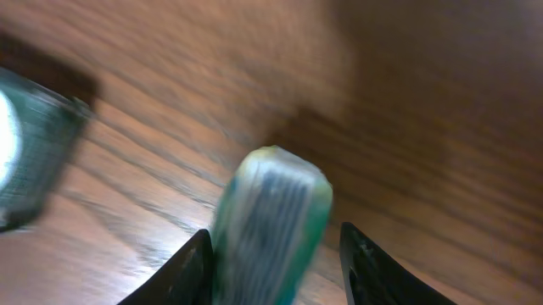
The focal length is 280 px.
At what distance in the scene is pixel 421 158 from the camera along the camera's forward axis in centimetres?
12.7

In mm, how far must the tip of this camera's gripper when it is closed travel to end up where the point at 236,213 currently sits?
19

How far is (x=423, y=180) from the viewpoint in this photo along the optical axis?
4.98 inches

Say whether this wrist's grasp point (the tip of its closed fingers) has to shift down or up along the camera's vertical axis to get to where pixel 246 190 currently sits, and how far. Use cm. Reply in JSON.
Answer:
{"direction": "up", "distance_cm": 2.2}

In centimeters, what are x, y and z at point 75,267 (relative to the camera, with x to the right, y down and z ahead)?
(-9.0, 5.4, 12.6)

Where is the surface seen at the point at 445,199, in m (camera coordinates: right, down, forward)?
(0.081, 0.022, 0.126)

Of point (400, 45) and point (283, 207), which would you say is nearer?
point (283, 207)

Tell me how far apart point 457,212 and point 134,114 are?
15.7 centimetres

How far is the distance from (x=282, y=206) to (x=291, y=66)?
7.0 cm

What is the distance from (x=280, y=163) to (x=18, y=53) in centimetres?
13.8

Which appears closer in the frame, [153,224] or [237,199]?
[237,199]

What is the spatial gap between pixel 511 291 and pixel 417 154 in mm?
75

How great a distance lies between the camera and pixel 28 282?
12.6cm

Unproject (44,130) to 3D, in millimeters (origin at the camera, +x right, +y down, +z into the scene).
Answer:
(-92, -9, 111)

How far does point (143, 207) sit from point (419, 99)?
13.7 cm

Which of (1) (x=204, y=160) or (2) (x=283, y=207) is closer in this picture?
(2) (x=283, y=207)

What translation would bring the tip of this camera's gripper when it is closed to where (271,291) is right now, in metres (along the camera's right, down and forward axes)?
(0.001, 0.010, -0.008)

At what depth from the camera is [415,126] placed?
0.127 meters

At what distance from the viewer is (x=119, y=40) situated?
129 millimetres

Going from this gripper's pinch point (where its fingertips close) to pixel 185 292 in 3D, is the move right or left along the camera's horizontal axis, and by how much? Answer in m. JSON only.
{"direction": "left", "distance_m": 0.020}

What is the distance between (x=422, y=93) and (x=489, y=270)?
87mm

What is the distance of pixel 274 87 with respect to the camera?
0.128m

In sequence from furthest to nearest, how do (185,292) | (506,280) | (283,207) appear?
1. (506,280)
2. (283,207)
3. (185,292)

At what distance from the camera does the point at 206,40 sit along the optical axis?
0.129 metres

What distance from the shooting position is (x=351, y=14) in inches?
5.06

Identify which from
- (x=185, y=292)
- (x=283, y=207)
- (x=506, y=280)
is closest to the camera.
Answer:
(x=185, y=292)

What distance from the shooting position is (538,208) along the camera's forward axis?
126mm
